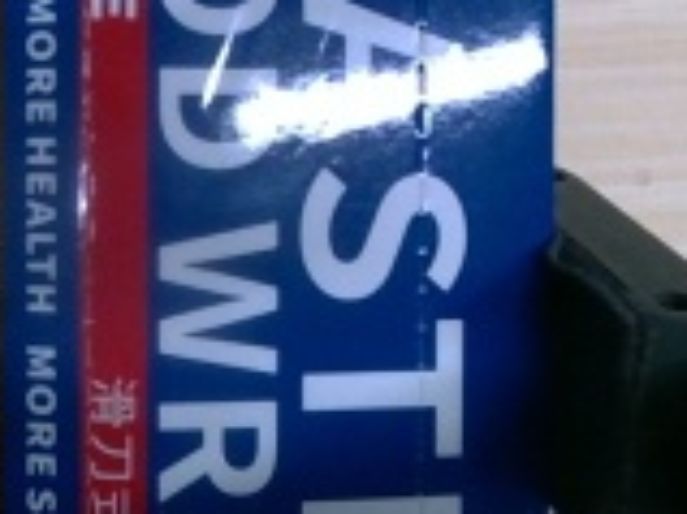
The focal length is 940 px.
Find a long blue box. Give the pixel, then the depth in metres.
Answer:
[252, 179], 0.081 metres

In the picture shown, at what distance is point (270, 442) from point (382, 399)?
0.42 inches

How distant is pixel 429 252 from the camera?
3.43 inches

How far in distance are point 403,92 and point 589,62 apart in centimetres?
24.8

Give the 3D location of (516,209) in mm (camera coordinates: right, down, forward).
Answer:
(15, -4, 89)

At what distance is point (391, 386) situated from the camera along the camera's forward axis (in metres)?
0.087

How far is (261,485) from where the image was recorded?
3.30 inches

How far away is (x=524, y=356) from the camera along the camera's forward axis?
9.1 centimetres

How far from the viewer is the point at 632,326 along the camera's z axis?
0.081 meters

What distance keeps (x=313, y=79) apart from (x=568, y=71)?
9.77 inches

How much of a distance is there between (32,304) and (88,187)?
0.036 feet

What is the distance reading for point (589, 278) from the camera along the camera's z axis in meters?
0.087

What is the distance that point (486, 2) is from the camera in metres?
0.087

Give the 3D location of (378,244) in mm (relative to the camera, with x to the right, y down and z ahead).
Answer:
(3, -1, 85)

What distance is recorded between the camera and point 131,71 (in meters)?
0.077
